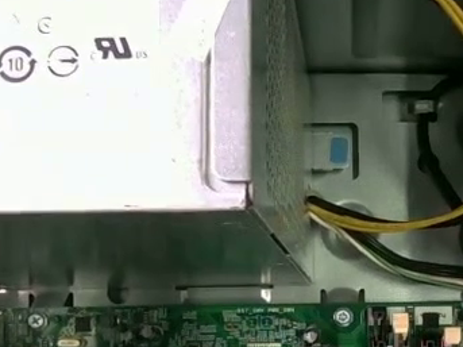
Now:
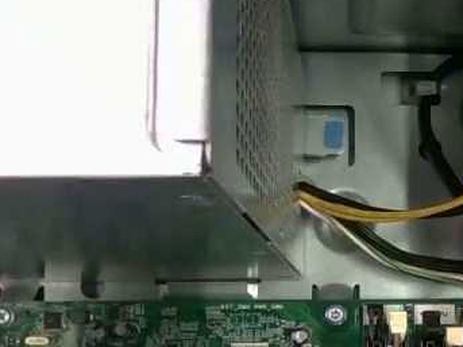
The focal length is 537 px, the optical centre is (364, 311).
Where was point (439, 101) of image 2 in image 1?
[436, 119]
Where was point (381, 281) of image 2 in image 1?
[384, 285]
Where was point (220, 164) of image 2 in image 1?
[257, 196]
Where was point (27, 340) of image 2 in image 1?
[59, 343]
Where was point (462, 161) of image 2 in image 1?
[458, 174]
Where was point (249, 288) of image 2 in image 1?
[262, 293]
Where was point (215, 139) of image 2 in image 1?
[254, 178]
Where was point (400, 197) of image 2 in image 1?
[401, 208]
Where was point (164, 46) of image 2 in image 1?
[214, 106]
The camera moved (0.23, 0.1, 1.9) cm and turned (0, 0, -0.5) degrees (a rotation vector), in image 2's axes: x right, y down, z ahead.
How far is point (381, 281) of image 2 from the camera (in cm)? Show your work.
Match in image 1: (384, 285)
Lens distortion: small
Without the rotation = (384, 285) rotated by (0, 0, 0.5) degrees = (384, 285)
Shift in y = 285 - 281 = 4 px, too small to triangulate
Depth: about 22.6 cm
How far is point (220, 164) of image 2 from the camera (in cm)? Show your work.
Match in image 1: (257, 196)
Lens distortion: small
Without the rotation = (257, 196) rotated by (0, 0, 0.5) degrees = (258, 195)
Shift in x = 258 - 220 = 38 px
Pixels from centre = 258 - 364 = -106 px
Depth = (focal length * move right - pixels from centre * move ahead) / shift = (537 * 0.23 - (-106) * 1.9) / 38 = (123.51 - (-201.4)) / 38 = 324.91 / 38 = 8.6 cm
